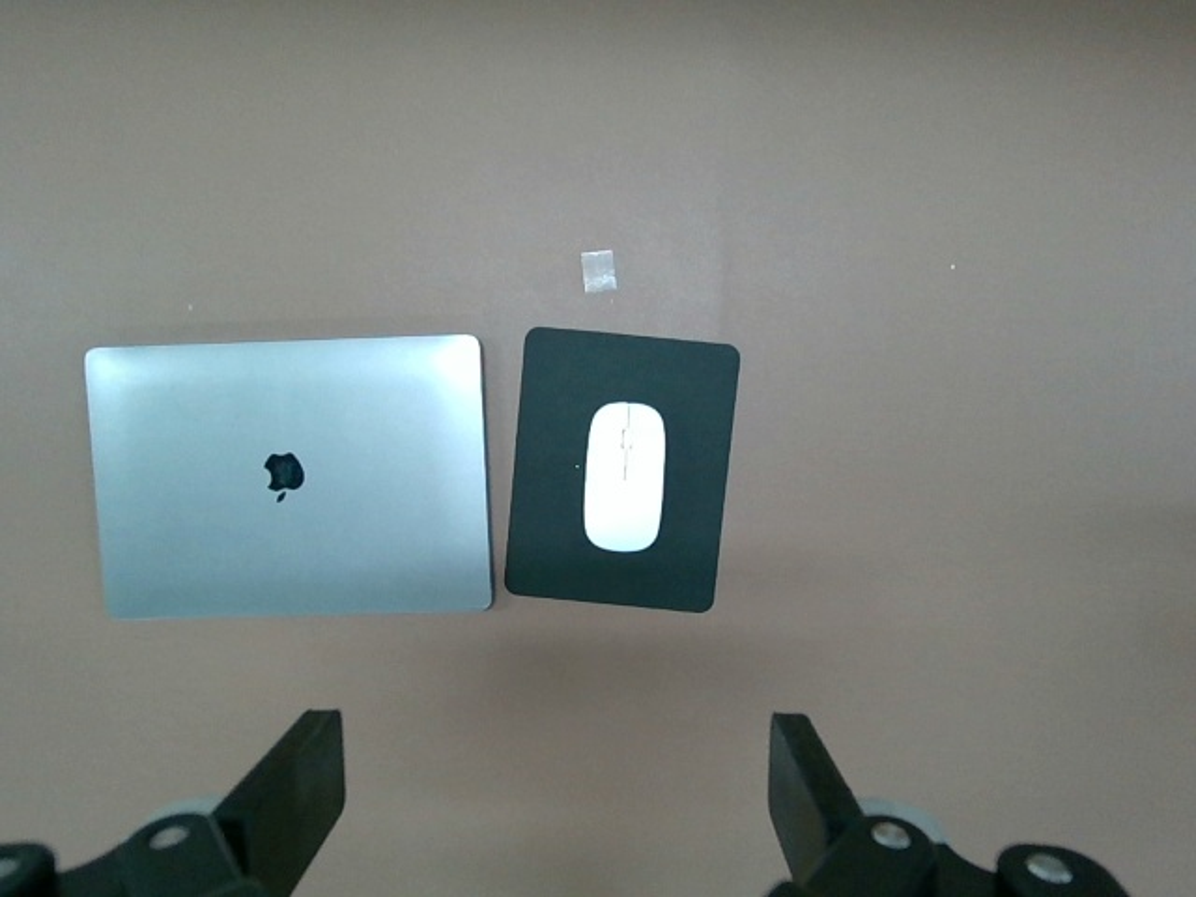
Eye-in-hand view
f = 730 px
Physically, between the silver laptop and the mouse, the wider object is the silver laptop.
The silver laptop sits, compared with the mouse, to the left in the photo.
